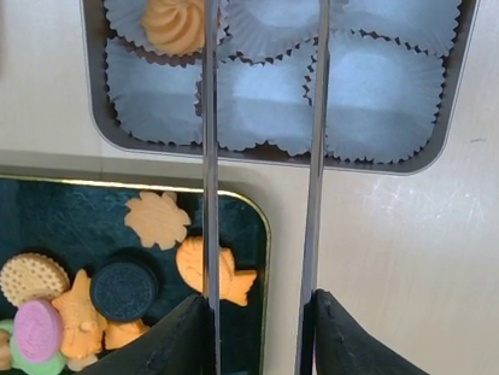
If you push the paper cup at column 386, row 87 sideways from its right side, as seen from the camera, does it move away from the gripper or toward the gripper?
toward the gripper
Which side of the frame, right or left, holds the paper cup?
right
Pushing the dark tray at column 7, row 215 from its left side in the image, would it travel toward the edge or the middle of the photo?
the middle
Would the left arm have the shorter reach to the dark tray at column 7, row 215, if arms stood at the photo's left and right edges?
yes
